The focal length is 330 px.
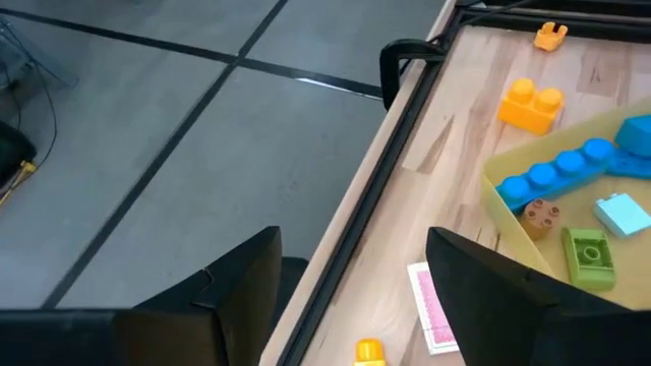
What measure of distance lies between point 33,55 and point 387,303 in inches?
115.38

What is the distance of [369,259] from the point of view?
40.0 centimetres

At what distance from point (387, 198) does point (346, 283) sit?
0.396 ft

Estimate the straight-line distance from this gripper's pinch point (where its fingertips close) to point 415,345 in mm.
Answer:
291

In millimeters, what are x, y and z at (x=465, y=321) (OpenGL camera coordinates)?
(35, -34, -82)

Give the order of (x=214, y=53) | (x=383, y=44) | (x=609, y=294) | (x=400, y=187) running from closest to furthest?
(x=609, y=294) < (x=400, y=187) < (x=383, y=44) < (x=214, y=53)

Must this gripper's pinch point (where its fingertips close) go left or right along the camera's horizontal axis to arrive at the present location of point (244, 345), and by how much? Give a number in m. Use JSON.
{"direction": "left", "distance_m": 0.028}

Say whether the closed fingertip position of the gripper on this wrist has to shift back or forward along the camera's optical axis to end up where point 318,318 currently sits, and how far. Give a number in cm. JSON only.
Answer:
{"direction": "forward", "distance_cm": 26.4}

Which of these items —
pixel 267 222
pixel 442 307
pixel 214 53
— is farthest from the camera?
pixel 214 53

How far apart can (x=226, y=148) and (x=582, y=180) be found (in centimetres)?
159.5

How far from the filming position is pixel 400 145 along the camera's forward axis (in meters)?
0.458

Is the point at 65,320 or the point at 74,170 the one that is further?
the point at 74,170

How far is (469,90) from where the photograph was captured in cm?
48.6

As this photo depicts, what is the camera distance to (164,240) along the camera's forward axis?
1.523 metres

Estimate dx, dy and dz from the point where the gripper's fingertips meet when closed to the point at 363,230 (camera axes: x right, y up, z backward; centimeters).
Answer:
(3.5, -3.6, -30.6)

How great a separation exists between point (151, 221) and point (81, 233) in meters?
0.396

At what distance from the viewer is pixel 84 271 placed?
5.024 feet

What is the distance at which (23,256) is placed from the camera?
5.452 feet

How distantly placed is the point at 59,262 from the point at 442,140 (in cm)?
190.8

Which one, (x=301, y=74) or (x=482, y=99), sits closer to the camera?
(x=482, y=99)

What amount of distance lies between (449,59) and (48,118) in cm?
268.1

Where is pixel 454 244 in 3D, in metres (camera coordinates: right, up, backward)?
(0.034, -0.016, -0.088)

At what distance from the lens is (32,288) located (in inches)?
61.26

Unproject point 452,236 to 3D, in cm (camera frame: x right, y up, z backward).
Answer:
(3.6, -1.5, -9.6)

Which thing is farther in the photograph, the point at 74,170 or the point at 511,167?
the point at 74,170

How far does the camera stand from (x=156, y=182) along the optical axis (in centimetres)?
171.2

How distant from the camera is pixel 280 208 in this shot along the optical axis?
1470 millimetres
